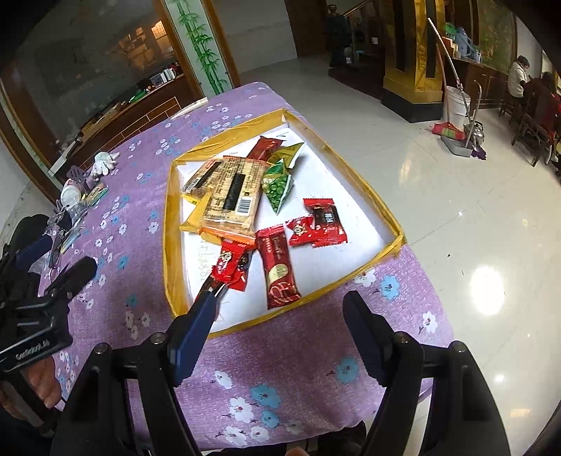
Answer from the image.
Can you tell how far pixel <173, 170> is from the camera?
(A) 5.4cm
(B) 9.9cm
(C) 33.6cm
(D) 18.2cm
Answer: (C) 33.6cm
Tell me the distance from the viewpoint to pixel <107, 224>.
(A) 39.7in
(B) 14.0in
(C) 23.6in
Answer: (B) 14.0in
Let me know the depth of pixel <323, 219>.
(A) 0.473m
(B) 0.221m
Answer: (B) 0.221m
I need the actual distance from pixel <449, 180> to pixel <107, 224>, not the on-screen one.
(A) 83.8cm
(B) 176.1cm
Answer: (B) 176.1cm
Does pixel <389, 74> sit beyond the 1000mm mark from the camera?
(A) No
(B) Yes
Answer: (B) Yes
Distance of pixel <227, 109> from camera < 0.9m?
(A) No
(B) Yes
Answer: (B) Yes
